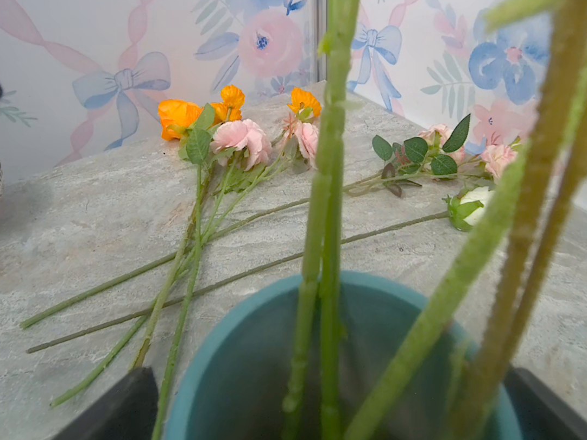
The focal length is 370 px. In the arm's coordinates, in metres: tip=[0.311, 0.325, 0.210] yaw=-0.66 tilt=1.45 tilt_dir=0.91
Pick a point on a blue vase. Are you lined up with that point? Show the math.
Blue vase: at (224, 420)
Going straight down, the gripper lands at: (323, 416)
Error right in the image ≈ -0.026 m
Error up in the image ≈ -0.005 m
Image right, in the arm's axes = (cos(yaw), sin(yaw)) = (cos(-0.66), sin(-0.66)) = (0.790, -0.613)
Image up, in the arm's axes = (-sin(yaw), cos(yaw)) = (0.613, 0.790)
Move = error right × image right + error up × image up = -0.026 × (0.790, -0.613) + (-0.005) × (0.613, 0.790) = (-0.024, 0.012) m
Target = tip + move = (0.311, 0.325) + (-0.024, 0.012) = (0.287, 0.337) m
Length of the move = √((-0.024)² + 0.012²) = 0.027 m
Lined up (within 0.02 m)? 0.027 ≥ 0.02, so no
